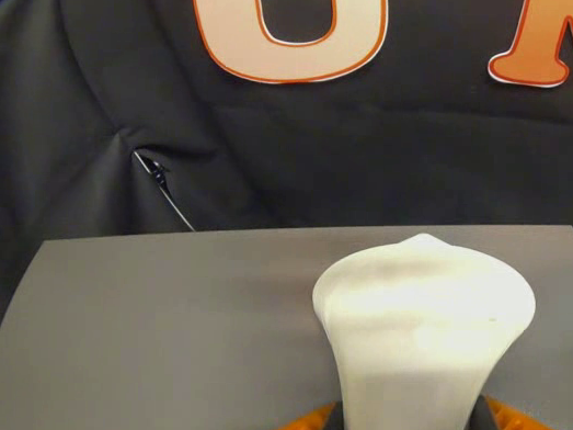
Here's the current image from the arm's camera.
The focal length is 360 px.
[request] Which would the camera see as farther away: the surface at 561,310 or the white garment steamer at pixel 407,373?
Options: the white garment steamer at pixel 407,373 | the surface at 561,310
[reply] the surface at 561,310
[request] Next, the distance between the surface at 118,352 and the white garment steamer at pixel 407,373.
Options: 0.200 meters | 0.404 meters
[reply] 0.200 meters
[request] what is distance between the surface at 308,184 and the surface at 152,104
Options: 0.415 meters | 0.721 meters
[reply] 0.415 meters
